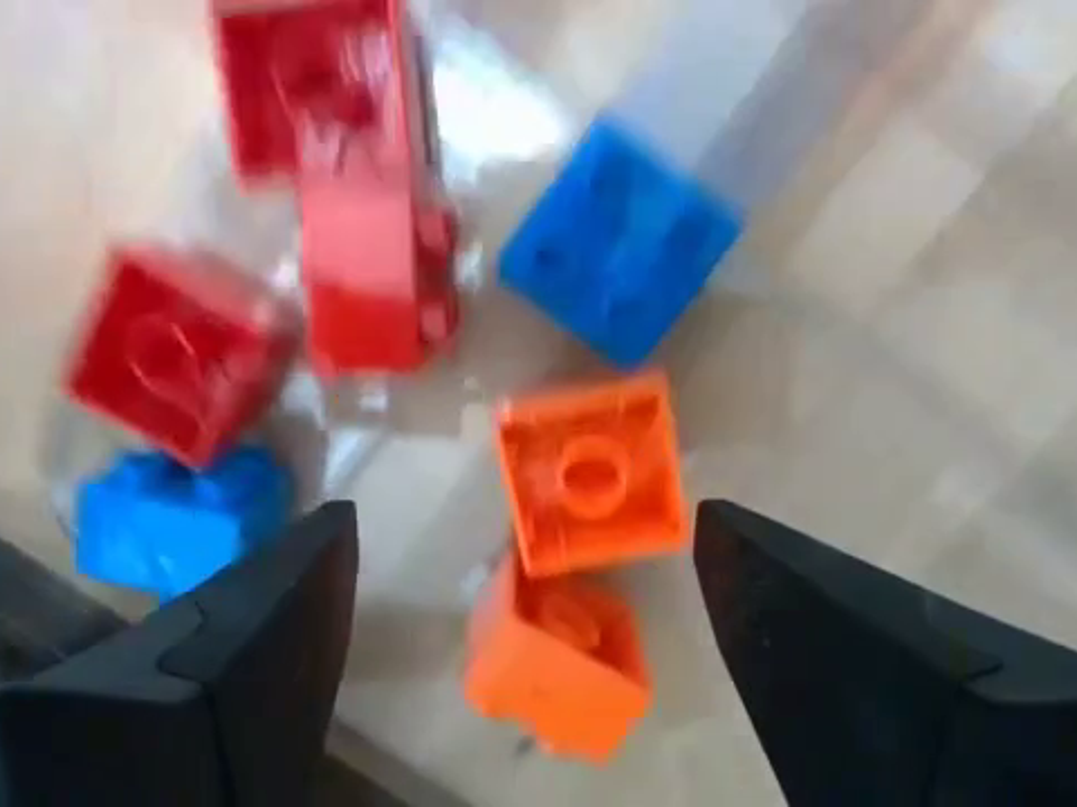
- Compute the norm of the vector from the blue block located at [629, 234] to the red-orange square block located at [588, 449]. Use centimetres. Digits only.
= 3.9
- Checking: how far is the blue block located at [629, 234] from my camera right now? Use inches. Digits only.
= 4.8
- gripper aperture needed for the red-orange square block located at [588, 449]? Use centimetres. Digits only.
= 3.0
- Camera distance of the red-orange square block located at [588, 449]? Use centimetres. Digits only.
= 13.2
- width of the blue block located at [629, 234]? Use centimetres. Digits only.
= 3.1
